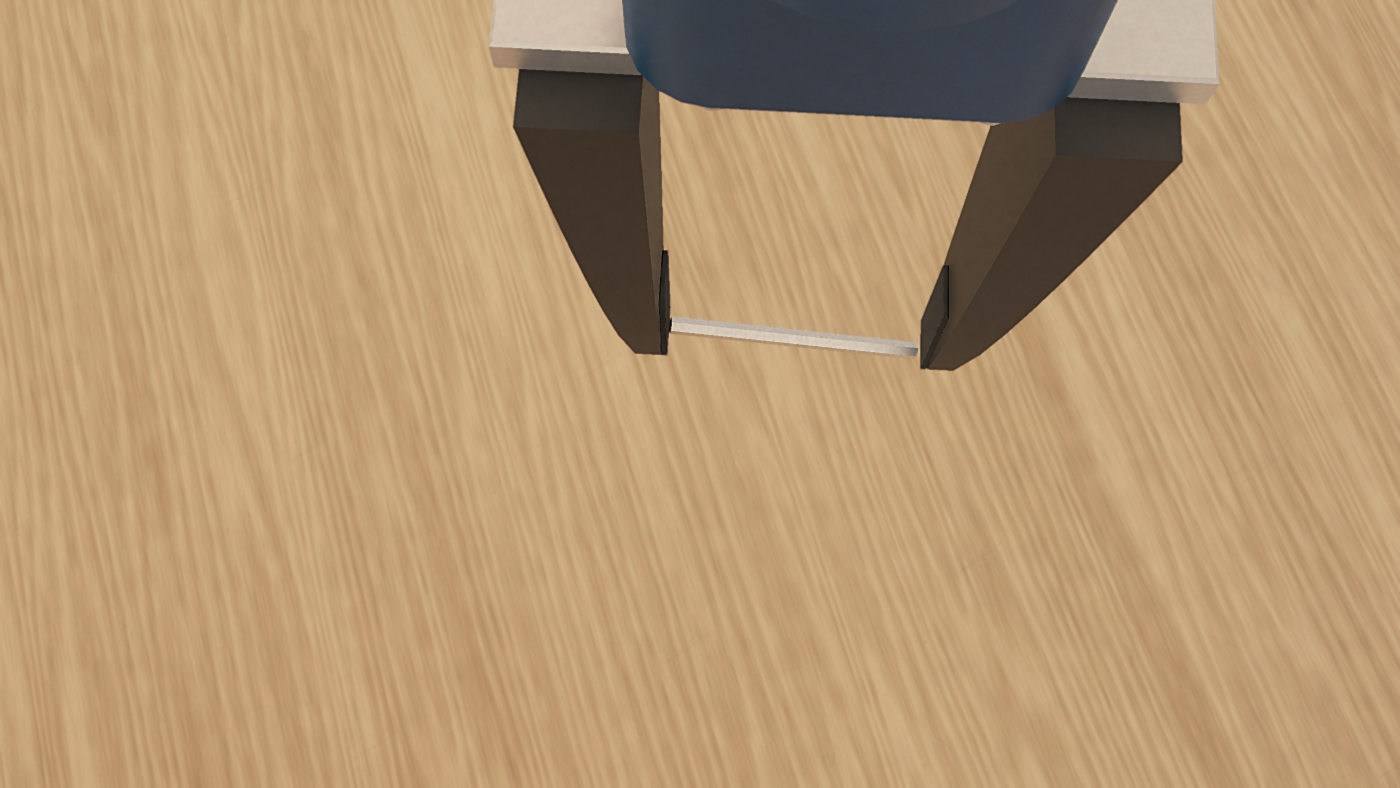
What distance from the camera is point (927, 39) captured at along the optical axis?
0.16 metres

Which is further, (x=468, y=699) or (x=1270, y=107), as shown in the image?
(x=1270, y=107)

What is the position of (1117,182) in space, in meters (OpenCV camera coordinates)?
(0.054, -0.027, 0.193)

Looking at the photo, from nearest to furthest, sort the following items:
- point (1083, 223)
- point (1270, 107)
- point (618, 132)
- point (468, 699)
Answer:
1. point (618, 132)
2. point (1083, 223)
3. point (468, 699)
4. point (1270, 107)

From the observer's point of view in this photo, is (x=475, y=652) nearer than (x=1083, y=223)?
No

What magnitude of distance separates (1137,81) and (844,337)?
0.12 metres

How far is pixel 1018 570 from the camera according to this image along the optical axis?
1409mm

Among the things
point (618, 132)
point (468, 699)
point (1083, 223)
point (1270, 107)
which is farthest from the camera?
point (1270, 107)

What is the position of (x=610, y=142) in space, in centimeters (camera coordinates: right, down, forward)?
(-1.1, -3.2, 19.0)

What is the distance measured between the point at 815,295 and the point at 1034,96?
1.34 m

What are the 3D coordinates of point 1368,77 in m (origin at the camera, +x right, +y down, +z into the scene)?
(0.722, -0.342, 1.609)

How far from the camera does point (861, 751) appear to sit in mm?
1347

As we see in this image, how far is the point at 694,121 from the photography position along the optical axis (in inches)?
62.01

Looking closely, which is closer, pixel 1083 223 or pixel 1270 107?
pixel 1083 223

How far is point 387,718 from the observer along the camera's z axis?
135.0 cm

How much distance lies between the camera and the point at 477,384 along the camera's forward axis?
146.6cm

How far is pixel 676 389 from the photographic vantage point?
4.815 ft

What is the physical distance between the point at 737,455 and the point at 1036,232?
1235 mm

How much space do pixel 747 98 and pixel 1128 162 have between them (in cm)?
5.0

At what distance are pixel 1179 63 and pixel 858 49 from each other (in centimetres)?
4.6

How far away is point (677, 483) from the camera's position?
1433 mm

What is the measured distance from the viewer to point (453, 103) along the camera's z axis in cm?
157.8

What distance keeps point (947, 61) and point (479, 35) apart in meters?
1.51
